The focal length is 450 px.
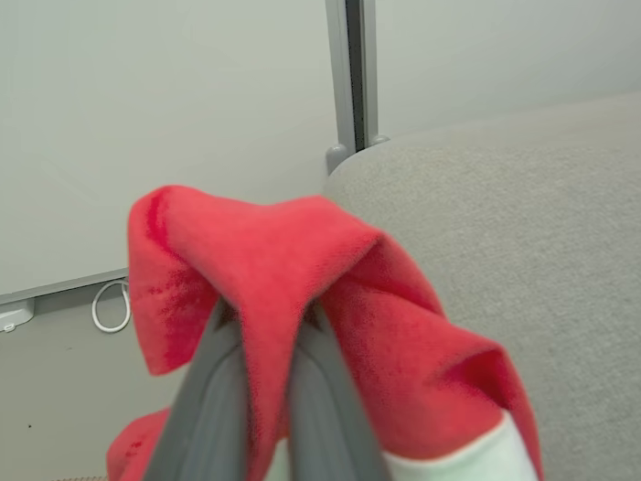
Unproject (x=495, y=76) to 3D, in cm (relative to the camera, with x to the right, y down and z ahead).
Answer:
(30.2, -28.8, 80.9)

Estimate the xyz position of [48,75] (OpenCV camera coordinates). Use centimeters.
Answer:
(-41.8, -25.4, 63.5)

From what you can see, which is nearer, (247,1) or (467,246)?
(467,246)

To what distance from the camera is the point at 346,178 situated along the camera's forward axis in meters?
0.50

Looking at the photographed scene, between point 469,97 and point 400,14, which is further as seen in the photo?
point 469,97

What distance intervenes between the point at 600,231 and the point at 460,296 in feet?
0.36

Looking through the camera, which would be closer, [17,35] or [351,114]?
[17,35]

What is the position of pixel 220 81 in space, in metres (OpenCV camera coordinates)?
(-0.162, -0.257, 0.704)

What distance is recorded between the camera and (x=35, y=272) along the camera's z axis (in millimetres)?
808

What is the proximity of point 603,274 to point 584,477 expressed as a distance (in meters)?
0.13

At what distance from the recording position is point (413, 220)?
1.258 ft

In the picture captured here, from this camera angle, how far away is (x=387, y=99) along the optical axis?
79.1 centimetres

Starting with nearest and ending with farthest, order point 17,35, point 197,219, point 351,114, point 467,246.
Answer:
point 197,219 → point 467,246 → point 17,35 → point 351,114

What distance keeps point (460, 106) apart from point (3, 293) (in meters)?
0.95

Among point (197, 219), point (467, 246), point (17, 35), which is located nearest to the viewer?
point (197, 219)

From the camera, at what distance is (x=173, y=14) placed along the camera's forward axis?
63.6 centimetres

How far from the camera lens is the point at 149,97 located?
2.261 ft

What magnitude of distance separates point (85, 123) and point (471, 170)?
596mm

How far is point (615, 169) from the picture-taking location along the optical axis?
0.38m

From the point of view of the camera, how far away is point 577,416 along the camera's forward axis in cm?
22.6

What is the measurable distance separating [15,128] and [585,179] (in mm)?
770

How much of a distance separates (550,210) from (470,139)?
0.16 metres

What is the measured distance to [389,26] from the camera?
0.72m
